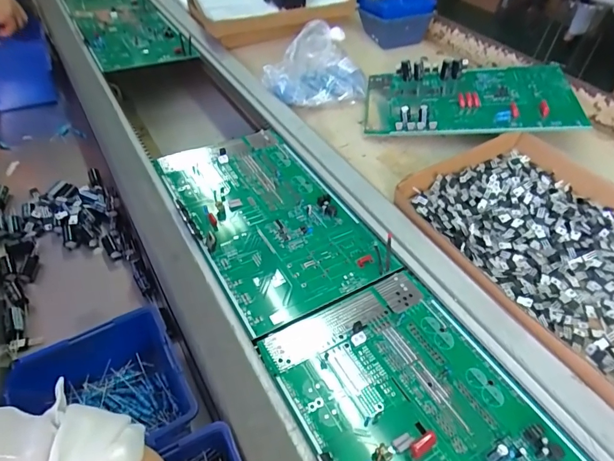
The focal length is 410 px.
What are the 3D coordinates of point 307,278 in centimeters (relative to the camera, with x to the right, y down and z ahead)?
(0.0, 5.1, 43.6)

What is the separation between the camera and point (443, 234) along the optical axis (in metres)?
0.474

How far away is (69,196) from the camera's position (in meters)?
0.563

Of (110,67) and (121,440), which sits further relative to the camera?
(110,67)

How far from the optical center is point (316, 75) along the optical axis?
2.315 ft

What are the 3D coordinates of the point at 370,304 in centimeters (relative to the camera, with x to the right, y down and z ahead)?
(6.5, 7.6, 41.9)

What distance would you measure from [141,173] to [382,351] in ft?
1.205

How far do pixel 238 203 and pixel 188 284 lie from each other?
0.145 meters

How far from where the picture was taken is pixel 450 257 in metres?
0.458

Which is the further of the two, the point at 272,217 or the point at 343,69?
the point at 343,69

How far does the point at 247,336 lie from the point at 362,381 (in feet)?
0.368

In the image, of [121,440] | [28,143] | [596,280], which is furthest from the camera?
[28,143]

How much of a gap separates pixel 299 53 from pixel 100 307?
1.633ft

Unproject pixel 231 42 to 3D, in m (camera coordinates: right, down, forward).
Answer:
(-0.172, -0.428, 0.934)

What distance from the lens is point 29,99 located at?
782 mm

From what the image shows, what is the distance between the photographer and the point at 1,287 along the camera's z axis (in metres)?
0.465

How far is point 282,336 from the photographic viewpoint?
38.6cm

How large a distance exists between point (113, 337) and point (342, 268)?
0.237 metres

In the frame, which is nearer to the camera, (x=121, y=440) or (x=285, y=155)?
(x=121, y=440)

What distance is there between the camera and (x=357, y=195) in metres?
0.532

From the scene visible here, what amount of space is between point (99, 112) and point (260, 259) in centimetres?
42.6

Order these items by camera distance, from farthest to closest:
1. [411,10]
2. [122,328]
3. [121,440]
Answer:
[411,10] > [122,328] > [121,440]

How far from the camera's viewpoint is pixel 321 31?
69.6 cm
